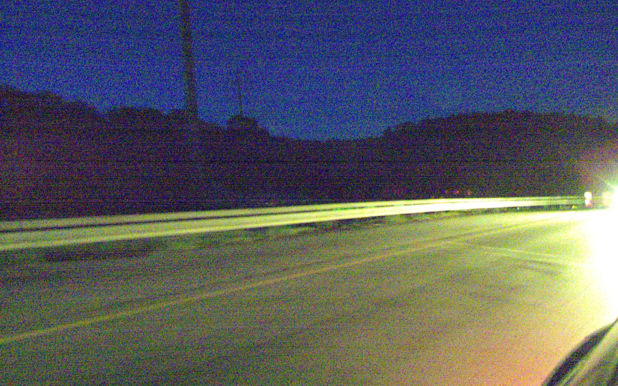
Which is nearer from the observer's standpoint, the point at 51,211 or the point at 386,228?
the point at 386,228

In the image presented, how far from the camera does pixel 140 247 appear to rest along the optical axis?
1008cm

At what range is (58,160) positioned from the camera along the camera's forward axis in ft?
247

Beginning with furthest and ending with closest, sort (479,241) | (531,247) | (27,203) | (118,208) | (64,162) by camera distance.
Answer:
(64,162), (118,208), (27,203), (479,241), (531,247)

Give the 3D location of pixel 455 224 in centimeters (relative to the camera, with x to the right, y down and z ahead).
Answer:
(566, 117, 1375)

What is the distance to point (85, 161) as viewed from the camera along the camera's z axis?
76995mm

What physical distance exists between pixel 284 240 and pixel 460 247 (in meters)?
4.58

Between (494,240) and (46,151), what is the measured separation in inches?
3454

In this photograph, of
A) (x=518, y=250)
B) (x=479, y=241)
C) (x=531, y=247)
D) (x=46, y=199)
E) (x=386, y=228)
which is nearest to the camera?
(x=518, y=250)

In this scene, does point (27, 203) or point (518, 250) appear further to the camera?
point (27, 203)

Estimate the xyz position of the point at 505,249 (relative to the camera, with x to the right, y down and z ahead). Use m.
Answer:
(4.59, 1.27, 8.39)

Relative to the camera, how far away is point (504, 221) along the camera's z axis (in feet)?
48.6

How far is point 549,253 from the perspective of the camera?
26.4 ft

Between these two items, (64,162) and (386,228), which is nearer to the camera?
(386,228)

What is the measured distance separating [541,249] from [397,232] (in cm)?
397

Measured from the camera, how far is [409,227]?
1299cm

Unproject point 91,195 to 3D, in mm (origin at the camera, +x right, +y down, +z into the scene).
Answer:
(-26806, 271, 42065)

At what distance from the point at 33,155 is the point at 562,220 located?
297 feet

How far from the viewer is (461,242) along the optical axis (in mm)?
9459

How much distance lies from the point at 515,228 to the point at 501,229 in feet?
3.03

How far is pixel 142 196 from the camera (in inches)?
1808

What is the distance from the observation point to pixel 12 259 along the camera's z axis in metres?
8.00

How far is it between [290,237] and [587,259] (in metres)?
6.93
